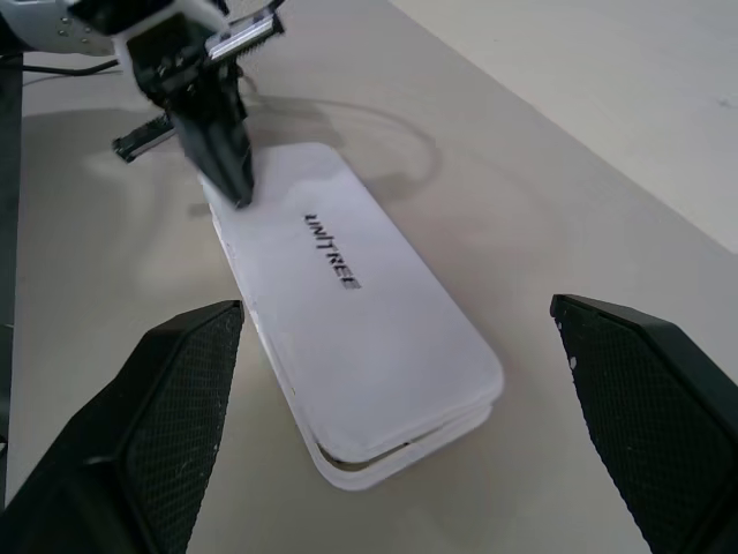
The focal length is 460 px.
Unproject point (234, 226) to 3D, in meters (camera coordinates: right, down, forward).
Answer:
(-0.071, -0.027, 0.250)

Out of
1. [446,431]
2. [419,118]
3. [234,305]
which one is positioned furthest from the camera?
[419,118]

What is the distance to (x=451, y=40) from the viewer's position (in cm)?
44.8

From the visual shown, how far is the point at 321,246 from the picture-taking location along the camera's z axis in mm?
239

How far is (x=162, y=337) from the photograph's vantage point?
0.073 m

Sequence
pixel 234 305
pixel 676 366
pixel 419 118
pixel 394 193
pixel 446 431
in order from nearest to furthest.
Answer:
1. pixel 676 366
2. pixel 234 305
3. pixel 446 431
4. pixel 394 193
5. pixel 419 118

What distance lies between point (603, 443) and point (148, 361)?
0.078 metres

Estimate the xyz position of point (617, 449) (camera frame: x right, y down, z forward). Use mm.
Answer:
(43, 30, 77)

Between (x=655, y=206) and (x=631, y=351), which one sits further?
(x=655, y=206)

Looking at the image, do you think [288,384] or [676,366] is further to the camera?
[288,384]

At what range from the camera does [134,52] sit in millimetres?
224

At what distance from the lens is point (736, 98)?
1.233 ft

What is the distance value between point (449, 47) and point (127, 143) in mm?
317

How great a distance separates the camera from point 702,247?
272 millimetres

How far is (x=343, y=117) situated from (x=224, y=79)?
0.129 m

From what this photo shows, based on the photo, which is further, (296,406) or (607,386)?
(296,406)

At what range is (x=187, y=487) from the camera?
0.070 meters

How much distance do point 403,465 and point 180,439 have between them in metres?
0.128

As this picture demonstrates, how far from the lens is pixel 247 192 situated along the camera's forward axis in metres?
0.223

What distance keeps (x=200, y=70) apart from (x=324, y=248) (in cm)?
10.8

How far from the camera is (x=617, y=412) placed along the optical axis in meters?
0.077

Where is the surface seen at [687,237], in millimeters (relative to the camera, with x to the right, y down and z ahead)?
(201, -24, 277)
